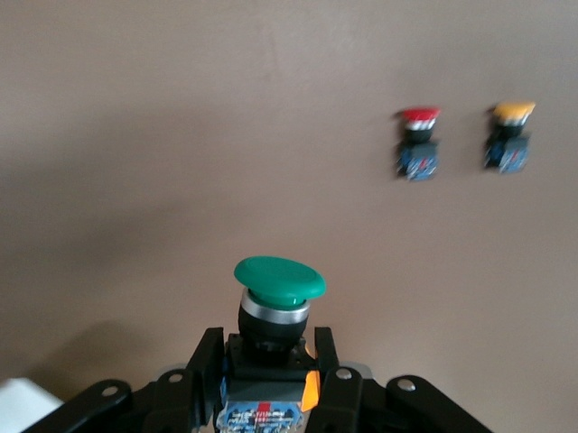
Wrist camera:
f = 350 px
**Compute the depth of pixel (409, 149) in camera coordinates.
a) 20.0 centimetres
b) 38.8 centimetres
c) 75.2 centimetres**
b

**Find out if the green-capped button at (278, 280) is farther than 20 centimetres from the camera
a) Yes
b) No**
b

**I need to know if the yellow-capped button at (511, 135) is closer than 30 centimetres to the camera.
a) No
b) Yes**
a

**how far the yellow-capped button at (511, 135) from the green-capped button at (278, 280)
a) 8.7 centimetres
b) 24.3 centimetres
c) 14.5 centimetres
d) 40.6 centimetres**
d

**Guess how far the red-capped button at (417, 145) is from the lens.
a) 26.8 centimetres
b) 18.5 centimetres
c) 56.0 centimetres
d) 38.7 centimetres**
d

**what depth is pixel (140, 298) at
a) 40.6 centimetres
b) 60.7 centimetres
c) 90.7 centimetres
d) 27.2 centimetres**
a

